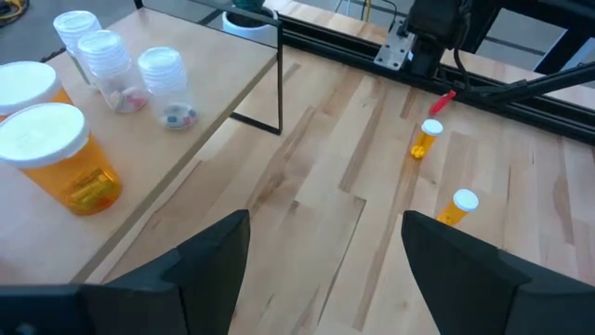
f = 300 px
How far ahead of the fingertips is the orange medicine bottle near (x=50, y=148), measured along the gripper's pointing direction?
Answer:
5.8cm
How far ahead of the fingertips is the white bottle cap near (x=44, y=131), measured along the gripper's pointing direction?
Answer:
6.7cm
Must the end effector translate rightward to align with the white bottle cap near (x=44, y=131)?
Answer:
no
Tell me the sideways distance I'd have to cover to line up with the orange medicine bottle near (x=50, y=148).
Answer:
14.5cm to the left
